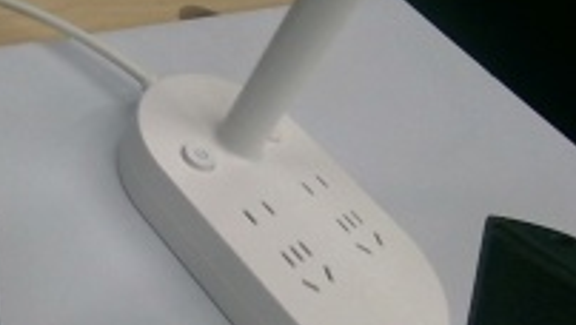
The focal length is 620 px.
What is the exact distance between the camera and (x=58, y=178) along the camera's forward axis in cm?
26.5

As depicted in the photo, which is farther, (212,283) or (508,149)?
(508,149)

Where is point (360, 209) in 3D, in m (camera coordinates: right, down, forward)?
(0.034, 0.023, 0.311)

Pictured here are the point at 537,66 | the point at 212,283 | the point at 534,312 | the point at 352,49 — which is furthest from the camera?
the point at 537,66

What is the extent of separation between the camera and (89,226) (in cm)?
25.5

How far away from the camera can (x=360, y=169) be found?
0.396 metres

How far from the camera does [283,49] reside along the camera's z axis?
25.8 cm

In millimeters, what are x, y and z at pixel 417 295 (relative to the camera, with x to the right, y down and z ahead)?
(57, 60, 288)

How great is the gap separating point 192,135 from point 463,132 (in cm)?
28.1

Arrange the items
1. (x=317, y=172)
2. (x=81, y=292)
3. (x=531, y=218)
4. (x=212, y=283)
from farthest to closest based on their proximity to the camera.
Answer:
(x=531, y=218), (x=317, y=172), (x=212, y=283), (x=81, y=292)

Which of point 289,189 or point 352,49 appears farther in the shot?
point 352,49

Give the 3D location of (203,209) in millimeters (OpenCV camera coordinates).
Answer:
(-35, 20, 255)

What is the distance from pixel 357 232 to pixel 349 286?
36mm

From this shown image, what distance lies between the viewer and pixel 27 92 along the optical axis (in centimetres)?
29.2

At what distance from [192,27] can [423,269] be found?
220 mm

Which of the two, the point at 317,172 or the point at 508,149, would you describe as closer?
the point at 317,172

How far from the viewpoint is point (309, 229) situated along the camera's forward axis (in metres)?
0.280

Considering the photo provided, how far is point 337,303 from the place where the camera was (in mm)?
257

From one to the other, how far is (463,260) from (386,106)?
13.6 cm

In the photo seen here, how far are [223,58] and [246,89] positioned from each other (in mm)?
138

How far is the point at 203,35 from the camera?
41.4 centimetres

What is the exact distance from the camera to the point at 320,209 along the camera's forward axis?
29.5cm

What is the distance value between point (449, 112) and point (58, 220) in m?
0.350
